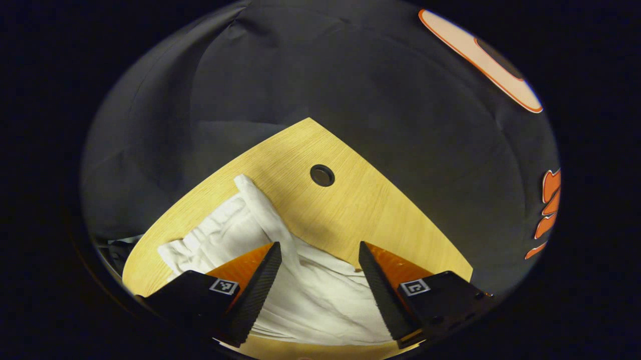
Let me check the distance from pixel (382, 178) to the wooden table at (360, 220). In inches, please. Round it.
7 in
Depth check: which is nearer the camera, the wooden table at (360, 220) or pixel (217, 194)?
Pretty sure it's pixel (217, 194).
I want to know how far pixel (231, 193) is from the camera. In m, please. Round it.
Pixel (231, 193) sits about 0.25 m away.
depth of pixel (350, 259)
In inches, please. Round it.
I'd say 11 in.
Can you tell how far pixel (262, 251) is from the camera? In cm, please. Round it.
Pixel (262, 251) sits about 12 cm away.
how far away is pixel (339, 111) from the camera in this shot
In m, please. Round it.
Around 0.34 m.
